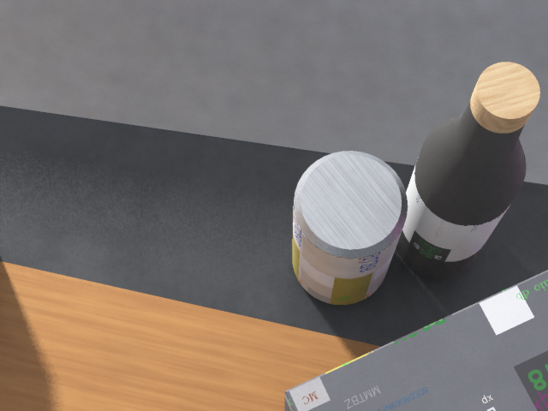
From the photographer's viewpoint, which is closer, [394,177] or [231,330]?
[394,177]

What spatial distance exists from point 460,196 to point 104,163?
0.281 m

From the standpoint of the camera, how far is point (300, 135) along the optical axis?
126.1 centimetres

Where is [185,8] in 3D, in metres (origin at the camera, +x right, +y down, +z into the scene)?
(-0.090, -0.202, 1.000)

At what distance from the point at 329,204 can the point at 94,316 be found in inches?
7.90

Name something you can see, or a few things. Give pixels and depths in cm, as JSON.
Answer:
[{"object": "can", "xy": [346, 226], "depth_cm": 55.8}]

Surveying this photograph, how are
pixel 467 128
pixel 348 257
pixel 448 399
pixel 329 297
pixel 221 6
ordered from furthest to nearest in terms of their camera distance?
pixel 221 6 → pixel 329 297 → pixel 348 257 → pixel 467 128 → pixel 448 399

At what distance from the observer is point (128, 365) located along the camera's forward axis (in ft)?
2.150

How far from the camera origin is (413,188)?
0.580 meters

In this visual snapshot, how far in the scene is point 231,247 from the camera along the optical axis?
2.238 feet

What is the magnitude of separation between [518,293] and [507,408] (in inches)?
2.07

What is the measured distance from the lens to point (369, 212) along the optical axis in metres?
0.561

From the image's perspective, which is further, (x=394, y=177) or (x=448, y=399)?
(x=394, y=177)

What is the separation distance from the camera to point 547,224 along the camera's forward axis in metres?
0.685

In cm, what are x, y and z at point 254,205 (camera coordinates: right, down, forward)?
(-1.4, 0.0, 69.2)

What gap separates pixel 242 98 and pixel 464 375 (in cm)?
78.8

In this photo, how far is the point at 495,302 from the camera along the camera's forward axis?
443 mm

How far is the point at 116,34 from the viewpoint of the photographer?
3.541ft
